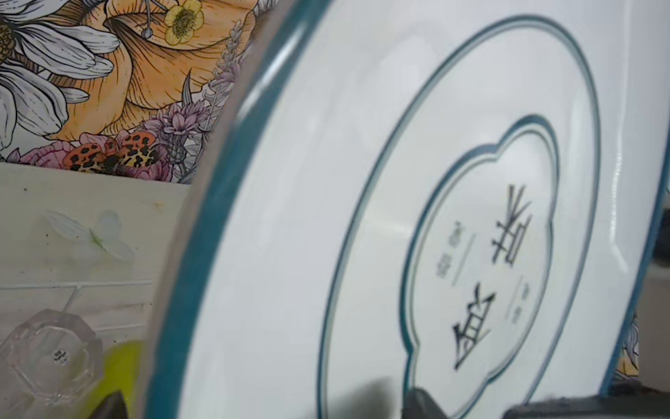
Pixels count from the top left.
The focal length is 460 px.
farther item, the spot at x=175, y=66 vs the spot at x=87, y=283	spot at x=175, y=66
the spot at x=274, y=170 camera range (cm)	6.2
the spot at x=345, y=49 distance from lens (cm)	6.4
additional distance the spot at x=206, y=44 beyond the spot at x=266, y=300 (cm)	55.5
